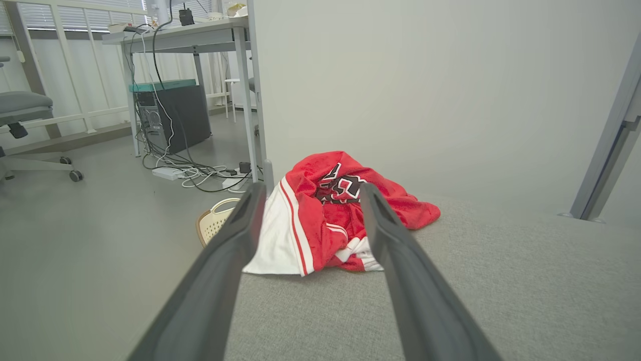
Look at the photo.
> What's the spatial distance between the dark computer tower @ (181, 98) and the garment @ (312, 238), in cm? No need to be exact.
About 185 cm.
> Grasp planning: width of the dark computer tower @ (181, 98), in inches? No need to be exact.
My estimate is 19 in.
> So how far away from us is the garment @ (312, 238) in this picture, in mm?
Approximately 283 mm.
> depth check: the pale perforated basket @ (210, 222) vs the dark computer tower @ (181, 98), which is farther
The dark computer tower is more distant.
